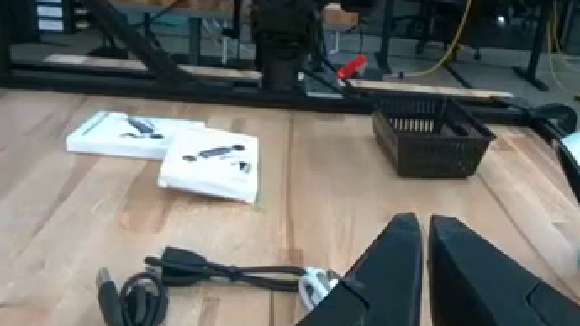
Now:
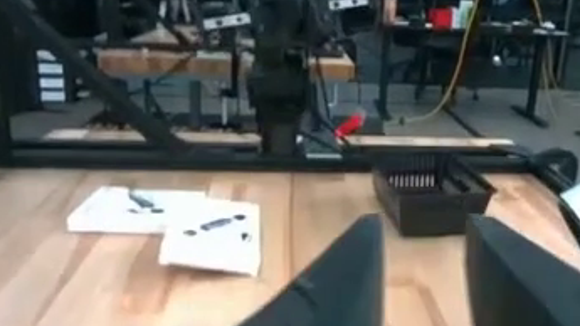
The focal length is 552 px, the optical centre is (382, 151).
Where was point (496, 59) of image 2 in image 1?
[501, 19]
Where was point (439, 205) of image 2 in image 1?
[437, 148]
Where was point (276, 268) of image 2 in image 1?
[273, 197]
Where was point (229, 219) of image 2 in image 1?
[228, 148]
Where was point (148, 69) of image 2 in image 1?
[149, 3]
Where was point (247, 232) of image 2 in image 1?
[246, 162]
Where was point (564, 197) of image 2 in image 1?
[563, 142]
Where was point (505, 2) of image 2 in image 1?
out of view
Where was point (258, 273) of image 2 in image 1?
[255, 201]
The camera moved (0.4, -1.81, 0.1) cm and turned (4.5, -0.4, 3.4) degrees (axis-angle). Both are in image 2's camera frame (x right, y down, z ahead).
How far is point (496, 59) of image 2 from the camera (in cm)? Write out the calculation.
Same point in image 1: (501, 19)
Lens distortion: small
Corrected for the turn = (501, 19) rotated by (-4.5, 0.4, -3.4) degrees = (496, 57)
Parallax in y = 57 - 59 = -2 px, too small to triangulate
Estimated depth ≈ 442.7 cm
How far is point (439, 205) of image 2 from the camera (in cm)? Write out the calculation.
Same point in image 1: (437, 148)
Lens distortion: small
Corrected for the turn = (437, 148) rotated by (-4.5, 0.4, -3.4) degrees = (442, 188)
Parallax in y = 188 - 205 = -17 px
Pixels from centre = 188 - 151 = 37 px
Depth = (focal length · move down - pixels from centre · move ahead) / parallax = (552 · (-1.81) - 37 · 0.1) / (-17) = (-999.12 - 3.7) / (-17) = -1002.82 / (-17) = 59.0 cm
